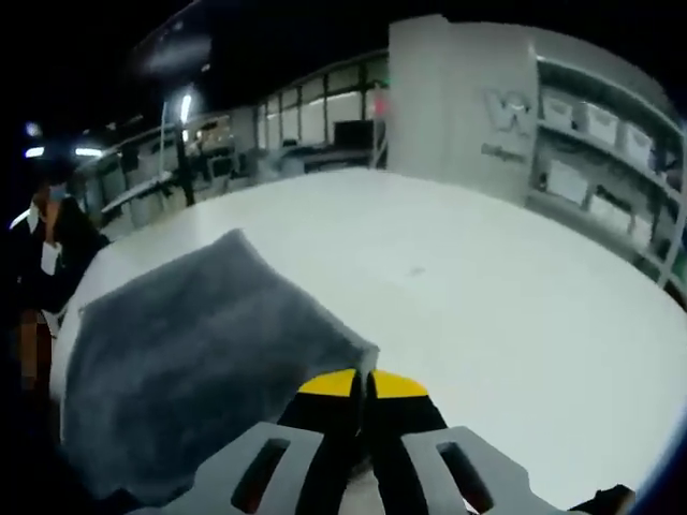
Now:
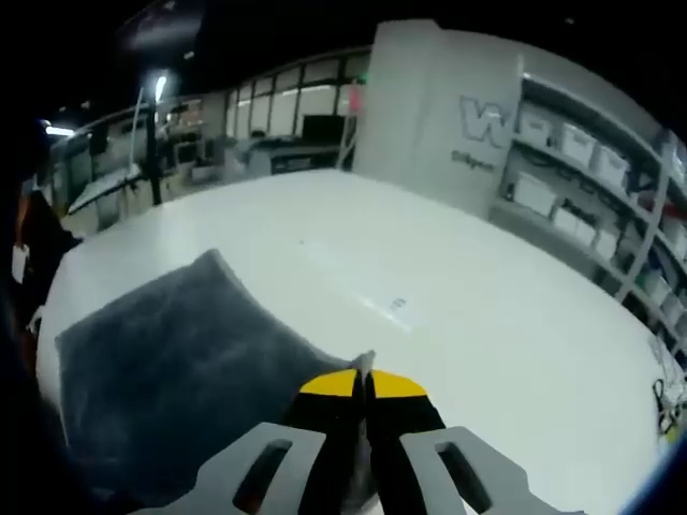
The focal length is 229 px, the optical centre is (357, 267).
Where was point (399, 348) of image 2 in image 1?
[414, 310]
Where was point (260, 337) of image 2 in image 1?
[270, 298]
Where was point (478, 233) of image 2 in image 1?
[507, 214]
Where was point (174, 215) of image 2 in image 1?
[206, 212]
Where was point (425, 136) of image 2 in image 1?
[454, 132]
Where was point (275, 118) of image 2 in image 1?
[305, 128]
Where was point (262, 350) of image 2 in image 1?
[269, 308]
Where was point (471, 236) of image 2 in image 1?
[500, 216]
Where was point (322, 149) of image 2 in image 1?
[355, 154]
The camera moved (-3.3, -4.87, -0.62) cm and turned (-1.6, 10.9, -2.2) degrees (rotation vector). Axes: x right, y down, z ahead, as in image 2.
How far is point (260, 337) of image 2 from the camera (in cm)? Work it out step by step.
In image 1: (270, 298)
Lens distortion: too large to triangulate
Estimated depth: about 20.5 cm
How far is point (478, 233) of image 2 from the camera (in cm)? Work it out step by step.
In image 1: (507, 214)
Lens distortion: too large to triangulate
Estimated depth: about 56.8 cm
